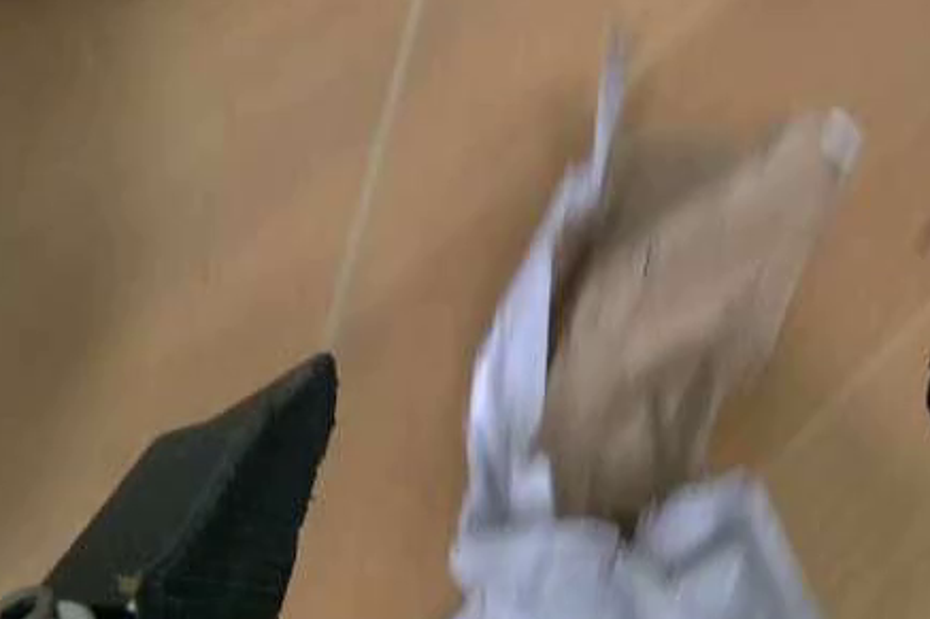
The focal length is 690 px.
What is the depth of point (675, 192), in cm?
30.8
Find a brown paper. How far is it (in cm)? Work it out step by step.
Pixel: (675, 286)
Opposite edges: (560, 251), (774, 345)
Apparent size = √((774 - 560)² + (345 - 251)²) = 234 px
Physical size ≈ 9.0 cm
Depth = focal length · physical size / apparent size = 690 · 9.0 / 234 = 26.5 cm
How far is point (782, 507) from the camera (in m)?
0.26
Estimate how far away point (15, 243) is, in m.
0.35
